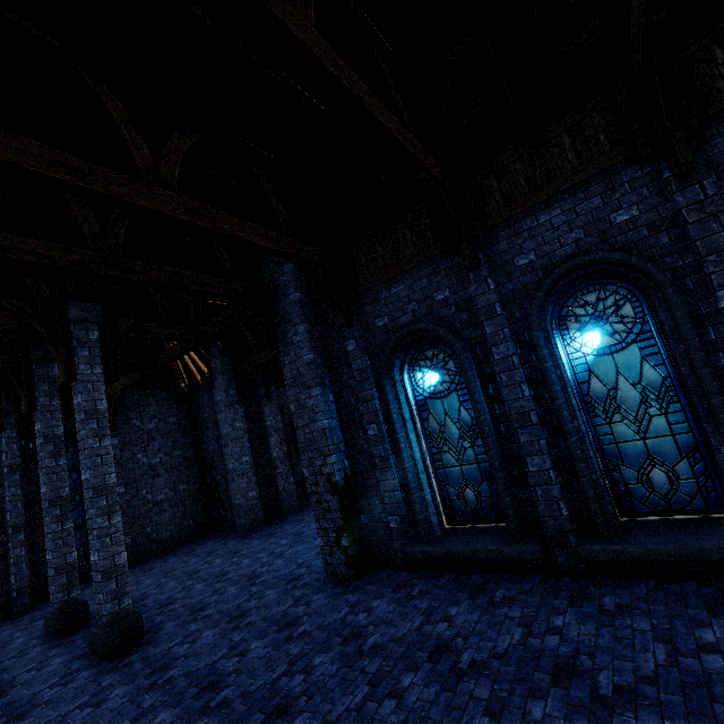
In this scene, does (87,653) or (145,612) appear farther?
(145,612)

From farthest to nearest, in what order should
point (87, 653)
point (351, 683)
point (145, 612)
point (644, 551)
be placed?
point (145, 612) → point (87, 653) → point (644, 551) → point (351, 683)

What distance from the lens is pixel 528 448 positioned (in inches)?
238

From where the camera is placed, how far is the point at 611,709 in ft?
11.0

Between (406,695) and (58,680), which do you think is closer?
(406,695)

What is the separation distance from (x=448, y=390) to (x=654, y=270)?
3759 mm

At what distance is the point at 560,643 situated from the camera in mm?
4363

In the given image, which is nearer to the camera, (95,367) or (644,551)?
(644,551)

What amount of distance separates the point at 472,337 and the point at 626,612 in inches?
173

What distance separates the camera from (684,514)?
207 inches

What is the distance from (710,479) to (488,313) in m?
3.90

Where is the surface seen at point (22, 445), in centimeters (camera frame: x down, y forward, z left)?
(293, 1277, 1199)

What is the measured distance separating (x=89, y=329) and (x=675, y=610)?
1141 cm

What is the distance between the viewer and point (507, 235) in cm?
631

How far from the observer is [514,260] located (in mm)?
6250

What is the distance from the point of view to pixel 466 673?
13.9 ft

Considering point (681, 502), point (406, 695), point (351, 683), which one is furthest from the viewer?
point (681, 502)

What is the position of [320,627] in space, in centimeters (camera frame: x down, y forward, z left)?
(446, 609, 69)

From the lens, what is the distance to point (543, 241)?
5.98 m

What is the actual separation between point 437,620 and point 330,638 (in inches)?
66.7

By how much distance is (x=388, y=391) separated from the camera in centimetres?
743

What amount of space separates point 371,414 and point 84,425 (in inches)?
241

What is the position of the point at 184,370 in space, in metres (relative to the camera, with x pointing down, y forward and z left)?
(0.41, 17.45, 8.54)
